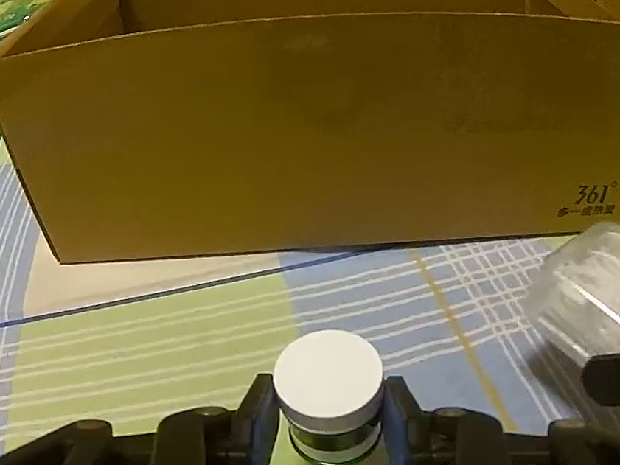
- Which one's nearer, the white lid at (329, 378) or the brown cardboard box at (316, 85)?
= white lid
